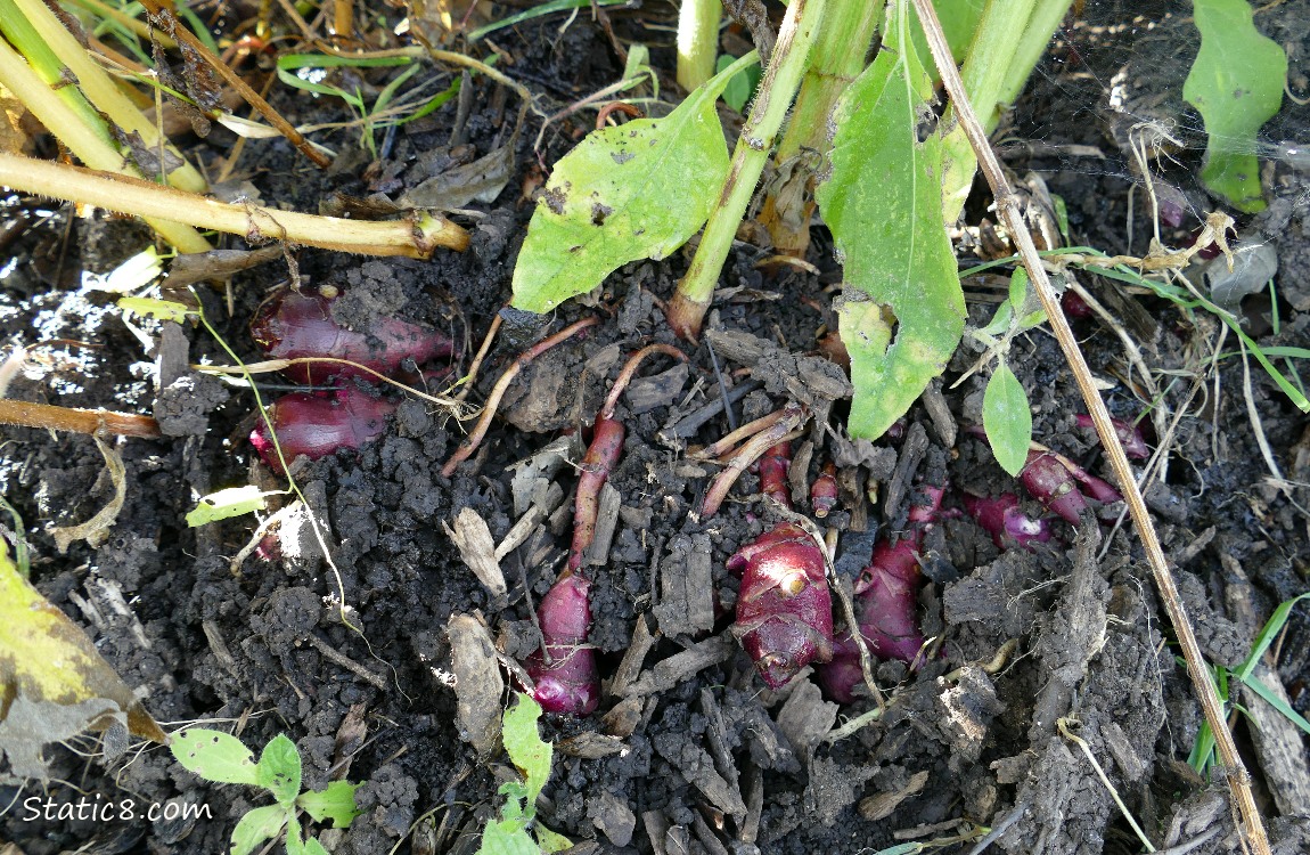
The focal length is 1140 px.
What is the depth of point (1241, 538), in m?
0.501
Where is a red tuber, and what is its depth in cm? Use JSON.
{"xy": [574, 586], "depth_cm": 44.5}
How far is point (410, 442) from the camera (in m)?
0.469
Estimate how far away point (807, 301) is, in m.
0.505
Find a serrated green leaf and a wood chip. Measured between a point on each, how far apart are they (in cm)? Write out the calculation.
Serrated green leaf: pixel (623, 198), depth: about 44.4 cm
Wood chip: pixel (476, 682), depth: about 42.6 cm
Gap in the image plane: about 19.3 cm
Depth gap = 44.4 - 42.6 = 1.8 cm
Distance = sqrt(gap in the image plane^2 + depth gap^2) = sqrt(19.3^2 + 1.8^2) = 19.4 cm
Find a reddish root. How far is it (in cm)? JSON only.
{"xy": [502, 390], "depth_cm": 47.0}
